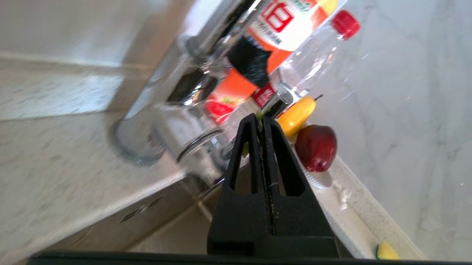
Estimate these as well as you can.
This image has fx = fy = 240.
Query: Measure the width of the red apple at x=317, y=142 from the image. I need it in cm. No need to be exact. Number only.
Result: 7
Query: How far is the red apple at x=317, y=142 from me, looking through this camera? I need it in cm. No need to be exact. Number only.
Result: 43
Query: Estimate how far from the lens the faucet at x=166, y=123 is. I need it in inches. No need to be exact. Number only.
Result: 7
